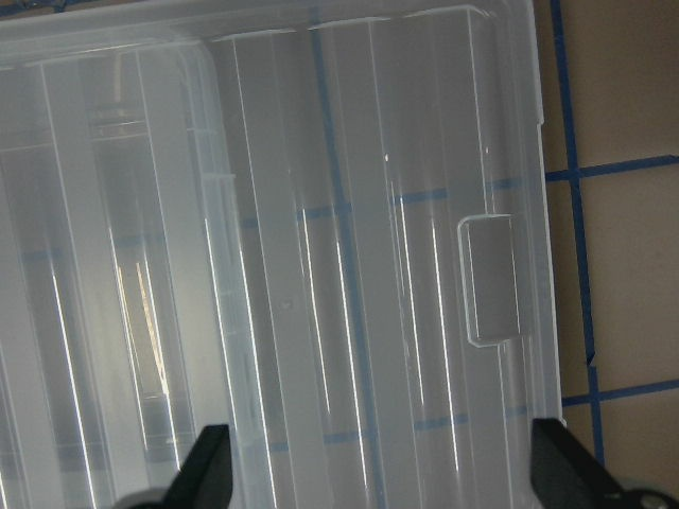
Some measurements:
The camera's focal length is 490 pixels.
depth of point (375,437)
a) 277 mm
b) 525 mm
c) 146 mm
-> b
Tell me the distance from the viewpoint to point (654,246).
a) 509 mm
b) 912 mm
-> a
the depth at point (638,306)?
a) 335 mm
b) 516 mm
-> b
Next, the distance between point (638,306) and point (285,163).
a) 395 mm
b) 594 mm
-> a
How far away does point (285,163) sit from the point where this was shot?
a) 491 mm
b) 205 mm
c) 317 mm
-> a
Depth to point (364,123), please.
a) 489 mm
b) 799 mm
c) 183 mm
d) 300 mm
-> a
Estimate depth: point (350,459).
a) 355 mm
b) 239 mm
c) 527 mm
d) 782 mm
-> c
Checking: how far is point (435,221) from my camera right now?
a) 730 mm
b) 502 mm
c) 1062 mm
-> b
